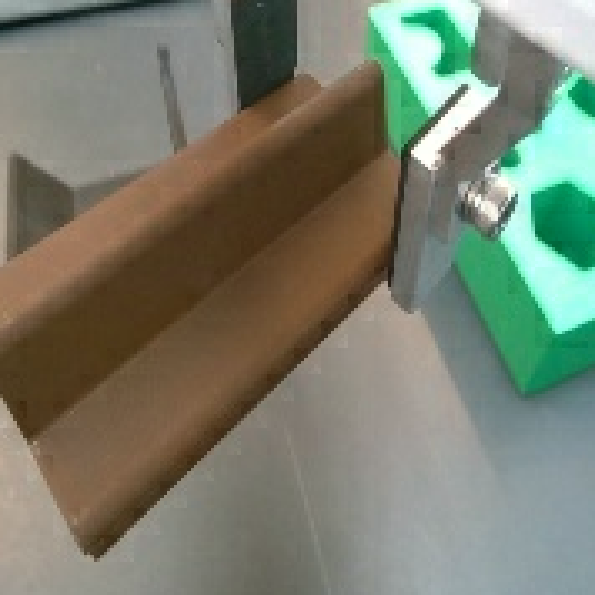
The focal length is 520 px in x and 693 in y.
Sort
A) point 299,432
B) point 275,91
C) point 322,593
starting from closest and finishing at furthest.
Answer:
point 275,91 → point 322,593 → point 299,432

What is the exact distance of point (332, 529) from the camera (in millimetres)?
257

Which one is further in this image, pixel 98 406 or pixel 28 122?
pixel 28 122

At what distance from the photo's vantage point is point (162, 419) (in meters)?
0.113

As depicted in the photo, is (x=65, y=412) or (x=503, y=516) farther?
(x=503, y=516)

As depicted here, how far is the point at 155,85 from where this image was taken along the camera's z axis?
415 millimetres

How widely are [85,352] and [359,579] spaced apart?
7.03 inches

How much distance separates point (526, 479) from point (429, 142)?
0.211 meters

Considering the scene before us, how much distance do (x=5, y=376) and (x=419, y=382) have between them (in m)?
0.232

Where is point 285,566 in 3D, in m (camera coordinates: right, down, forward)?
(-0.005, 0.096, 0.249)

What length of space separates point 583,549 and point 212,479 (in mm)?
187

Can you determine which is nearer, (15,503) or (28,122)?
(15,503)

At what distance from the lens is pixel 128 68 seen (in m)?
0.426

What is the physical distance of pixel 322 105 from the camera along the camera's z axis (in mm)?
135

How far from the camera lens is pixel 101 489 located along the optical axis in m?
0.105

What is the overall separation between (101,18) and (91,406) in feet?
1.372

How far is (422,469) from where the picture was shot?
27.1 centimetres

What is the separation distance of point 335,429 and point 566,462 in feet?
0.406

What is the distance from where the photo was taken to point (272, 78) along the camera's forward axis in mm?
148

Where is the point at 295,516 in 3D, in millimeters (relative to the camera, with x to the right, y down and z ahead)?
(-1, 82, 260)

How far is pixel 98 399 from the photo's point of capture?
115 mm

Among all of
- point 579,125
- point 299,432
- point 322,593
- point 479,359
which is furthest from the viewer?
point 579,125

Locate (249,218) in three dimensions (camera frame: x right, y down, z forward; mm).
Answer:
(-12, -15, 129)
